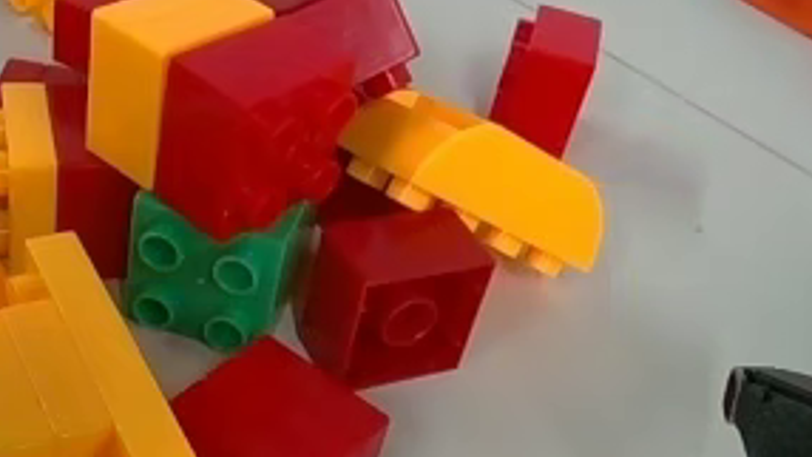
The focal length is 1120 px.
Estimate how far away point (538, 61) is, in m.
0.271
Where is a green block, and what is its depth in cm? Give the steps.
Location: (217, 268)
Opposite edges: (128, 267), (289, 281)
Span in pixels = √((289 − 128)² + (281 − 267)²) = 162 px
True span ≈ 3.2 cm
Depth = focal length × true span / span in pixels = 1120 × 3.2 / 162 = 22.1 cm
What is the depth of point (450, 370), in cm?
23.6
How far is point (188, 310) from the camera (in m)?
0.218
